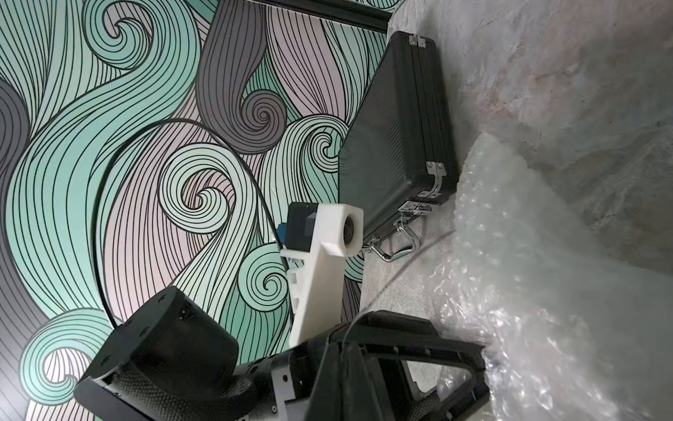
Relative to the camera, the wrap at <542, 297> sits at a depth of 10.7 centimetres.
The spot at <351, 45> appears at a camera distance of 60.8 centimetres.
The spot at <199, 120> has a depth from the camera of 55.2 centimetres.
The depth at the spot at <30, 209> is 50.4 centimetres.
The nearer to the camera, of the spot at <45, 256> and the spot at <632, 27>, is the spot at <632, 27>.
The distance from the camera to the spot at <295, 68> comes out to 58.6 centimetres.
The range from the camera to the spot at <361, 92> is 62.5 centimetres.
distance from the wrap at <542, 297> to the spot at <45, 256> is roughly 72.7 centimetres
